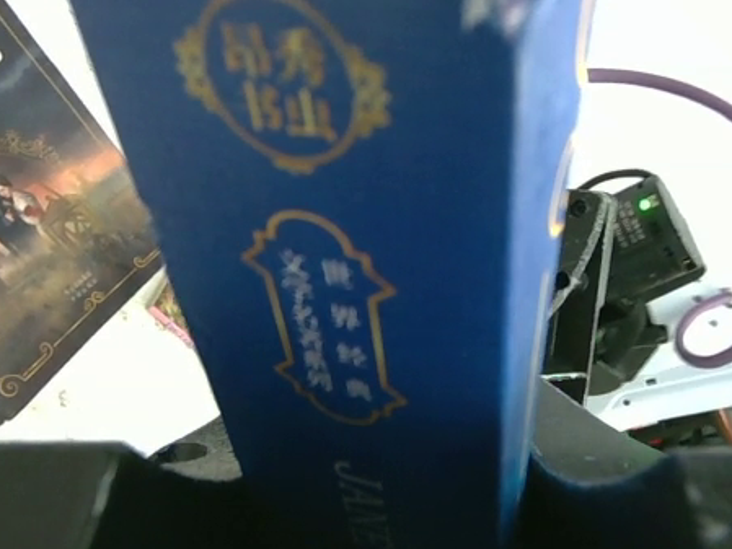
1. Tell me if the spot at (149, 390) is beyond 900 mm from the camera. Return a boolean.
false
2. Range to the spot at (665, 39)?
Seen from the camera, the spot at (665, 39) lies at a depth of 635 mm.
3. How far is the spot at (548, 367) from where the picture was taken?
Measured from the camera, the spot at (548, 367) is 262 mm away.
